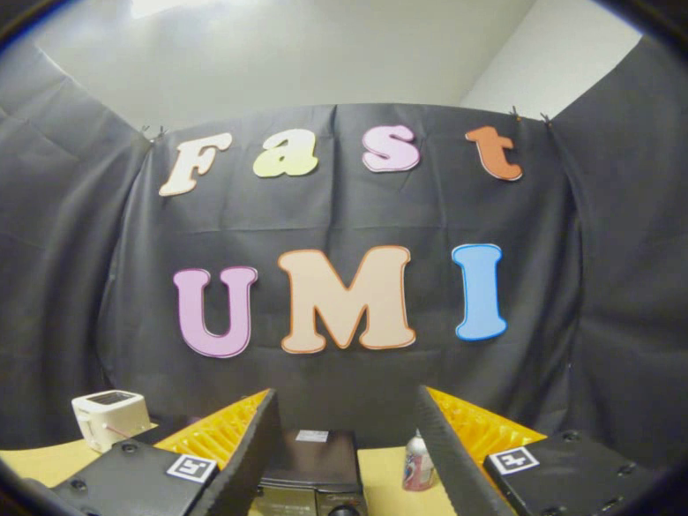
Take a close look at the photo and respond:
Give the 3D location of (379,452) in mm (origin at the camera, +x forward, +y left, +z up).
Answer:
(568, -89, -562)

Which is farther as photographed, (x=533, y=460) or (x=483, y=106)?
(x=483, y=106)

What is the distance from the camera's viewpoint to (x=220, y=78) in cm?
154.9

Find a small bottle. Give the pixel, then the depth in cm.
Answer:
(416, 464), 36.1 cm

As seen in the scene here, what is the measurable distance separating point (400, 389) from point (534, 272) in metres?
0.537

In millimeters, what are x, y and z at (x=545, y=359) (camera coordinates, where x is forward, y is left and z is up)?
(644, -591, -328)

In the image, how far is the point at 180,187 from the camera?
0.897 meters

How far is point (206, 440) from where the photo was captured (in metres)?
0.078

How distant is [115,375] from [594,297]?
5.191 ft

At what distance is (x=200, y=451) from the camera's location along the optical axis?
0.069 m

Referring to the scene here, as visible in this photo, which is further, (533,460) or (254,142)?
(254,142)

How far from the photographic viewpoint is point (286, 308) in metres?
0.717

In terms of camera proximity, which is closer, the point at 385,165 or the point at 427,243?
the point at 427,243

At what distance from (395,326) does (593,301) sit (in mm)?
637

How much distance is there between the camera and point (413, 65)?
5.312ft

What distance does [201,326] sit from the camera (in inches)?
28.20

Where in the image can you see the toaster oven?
[307,495]

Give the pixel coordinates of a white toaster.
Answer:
(110,417)

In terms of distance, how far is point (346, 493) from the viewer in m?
0.197

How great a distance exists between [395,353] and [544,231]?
630 mm
